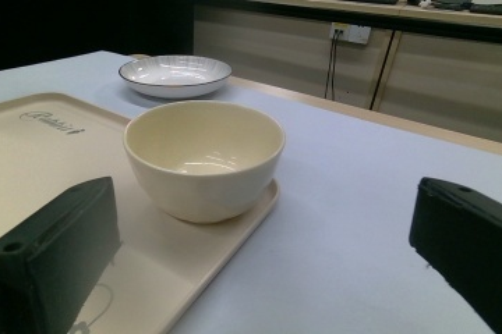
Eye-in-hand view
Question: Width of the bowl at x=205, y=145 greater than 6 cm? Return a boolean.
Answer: True

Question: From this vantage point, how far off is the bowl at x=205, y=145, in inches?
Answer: Around 11.8 in.

